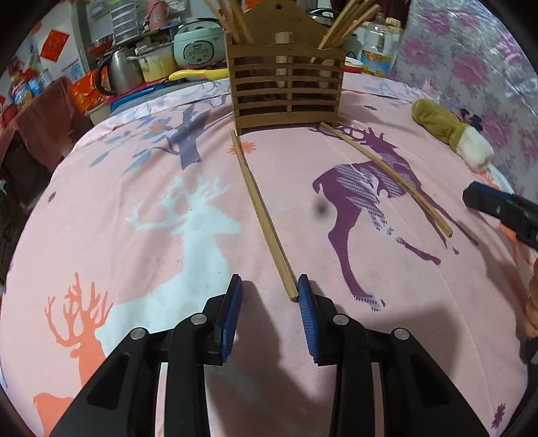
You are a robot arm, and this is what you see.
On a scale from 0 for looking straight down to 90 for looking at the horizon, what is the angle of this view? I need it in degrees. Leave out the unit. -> 38
